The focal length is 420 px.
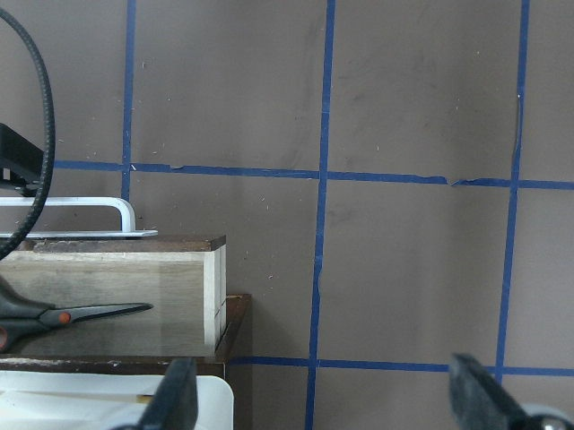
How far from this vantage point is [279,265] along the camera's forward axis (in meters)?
0.524

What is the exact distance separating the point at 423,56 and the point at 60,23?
17.53 inches

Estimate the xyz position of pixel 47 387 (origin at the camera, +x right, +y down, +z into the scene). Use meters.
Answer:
(-0.181, 0.128, 0.311)

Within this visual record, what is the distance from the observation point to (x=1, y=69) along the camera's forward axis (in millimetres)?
509

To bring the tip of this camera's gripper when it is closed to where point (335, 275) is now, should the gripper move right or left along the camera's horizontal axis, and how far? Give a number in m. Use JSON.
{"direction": "right", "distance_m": 0.048}

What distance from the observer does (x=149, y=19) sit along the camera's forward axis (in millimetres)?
506

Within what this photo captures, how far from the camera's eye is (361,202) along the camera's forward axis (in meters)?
0.519

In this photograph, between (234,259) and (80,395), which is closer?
(80,395)

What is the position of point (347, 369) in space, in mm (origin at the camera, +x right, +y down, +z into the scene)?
(76, 196, 532)

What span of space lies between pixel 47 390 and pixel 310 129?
0.376 metres

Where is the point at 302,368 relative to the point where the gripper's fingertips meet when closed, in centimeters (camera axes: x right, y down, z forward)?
(0.6, 13.7, 37.1)

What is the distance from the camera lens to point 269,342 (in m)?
0.530

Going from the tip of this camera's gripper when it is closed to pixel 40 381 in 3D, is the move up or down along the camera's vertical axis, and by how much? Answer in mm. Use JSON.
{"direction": "down", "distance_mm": 66}

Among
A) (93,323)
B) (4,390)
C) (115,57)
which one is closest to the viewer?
(4,390)

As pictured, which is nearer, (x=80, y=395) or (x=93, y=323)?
(x=80, y=395)

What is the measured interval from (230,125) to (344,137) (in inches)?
5.60

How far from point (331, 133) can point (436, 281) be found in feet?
0.747

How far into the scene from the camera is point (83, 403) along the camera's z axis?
0.309m

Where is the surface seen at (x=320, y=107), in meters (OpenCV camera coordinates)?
(0.040, -0.133, 0.512)

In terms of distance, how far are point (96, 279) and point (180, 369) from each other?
10.37 inches

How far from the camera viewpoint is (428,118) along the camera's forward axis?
513 mm

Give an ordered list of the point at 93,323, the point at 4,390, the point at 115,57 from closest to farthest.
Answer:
the point at 4,390
the point at 93,323
the point at 115,57

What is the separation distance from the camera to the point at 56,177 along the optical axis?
1.696 feet

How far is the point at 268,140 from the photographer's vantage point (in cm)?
51.4

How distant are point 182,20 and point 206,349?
1.275 ft

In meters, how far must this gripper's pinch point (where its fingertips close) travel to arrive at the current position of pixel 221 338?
0.230
